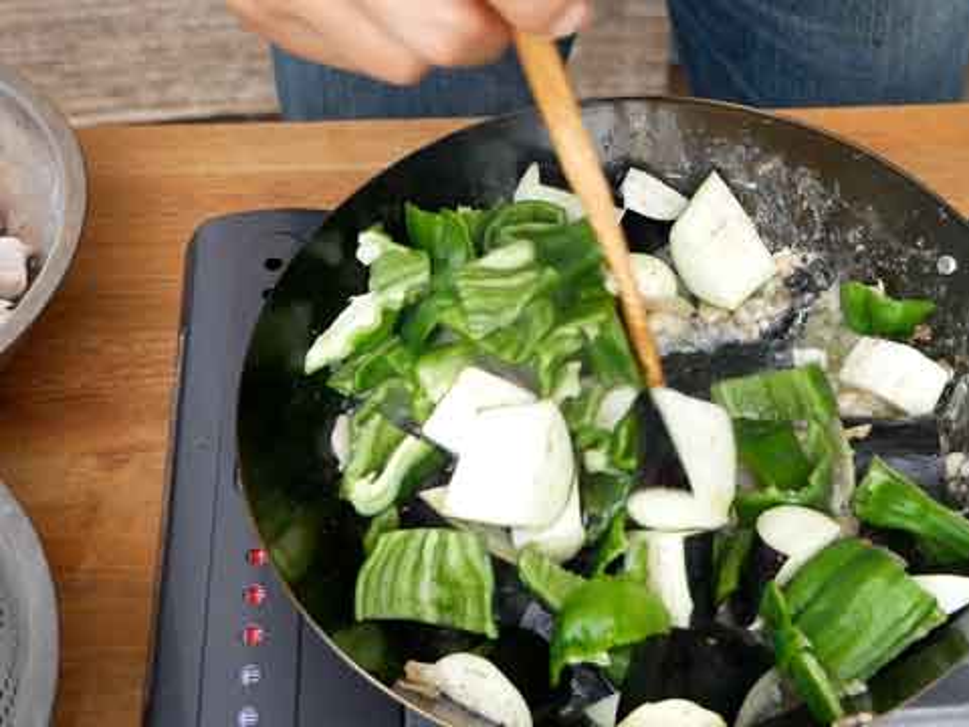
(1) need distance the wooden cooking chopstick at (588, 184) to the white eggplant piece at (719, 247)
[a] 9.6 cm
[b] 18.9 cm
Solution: a
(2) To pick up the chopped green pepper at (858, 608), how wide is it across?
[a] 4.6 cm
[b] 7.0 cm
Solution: a
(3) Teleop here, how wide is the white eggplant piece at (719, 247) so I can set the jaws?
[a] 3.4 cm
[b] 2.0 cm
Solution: a
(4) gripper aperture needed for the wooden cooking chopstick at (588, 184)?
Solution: 1.0 cm
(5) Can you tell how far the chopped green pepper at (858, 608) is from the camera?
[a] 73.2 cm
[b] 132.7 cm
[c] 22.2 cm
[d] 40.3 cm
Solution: a
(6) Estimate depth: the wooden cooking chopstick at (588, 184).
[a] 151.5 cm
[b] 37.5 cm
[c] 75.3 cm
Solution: c
